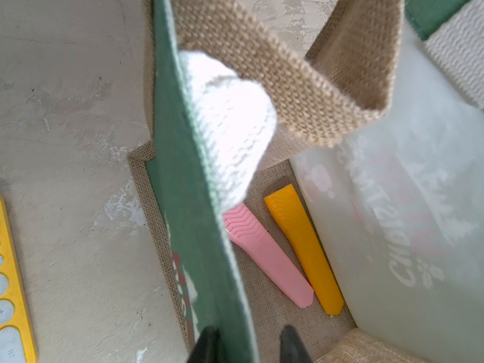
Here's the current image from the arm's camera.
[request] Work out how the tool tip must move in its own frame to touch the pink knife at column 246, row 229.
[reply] 0.005 m left / 0.080 m down / 0.163 m forward
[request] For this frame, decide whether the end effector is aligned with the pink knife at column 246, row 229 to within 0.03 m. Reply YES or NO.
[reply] NO
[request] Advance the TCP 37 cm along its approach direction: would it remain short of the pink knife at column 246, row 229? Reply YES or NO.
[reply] NO
